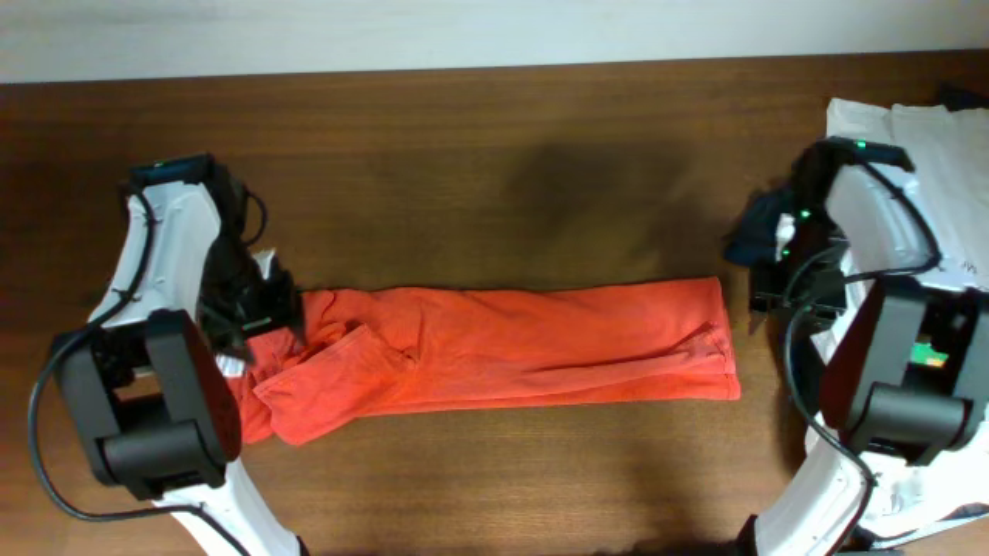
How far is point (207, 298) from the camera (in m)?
0.792
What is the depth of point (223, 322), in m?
0.758
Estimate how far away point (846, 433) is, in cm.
54.0
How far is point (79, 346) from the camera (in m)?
0.478
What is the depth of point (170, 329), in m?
0.481
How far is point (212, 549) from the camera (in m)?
0.597
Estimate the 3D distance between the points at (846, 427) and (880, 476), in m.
0.072
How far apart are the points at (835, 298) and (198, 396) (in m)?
0.660
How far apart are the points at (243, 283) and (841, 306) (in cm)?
64.6
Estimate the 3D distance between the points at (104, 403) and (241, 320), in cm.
27.2
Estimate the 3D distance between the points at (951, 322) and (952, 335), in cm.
1.5
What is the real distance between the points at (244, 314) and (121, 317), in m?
0.251
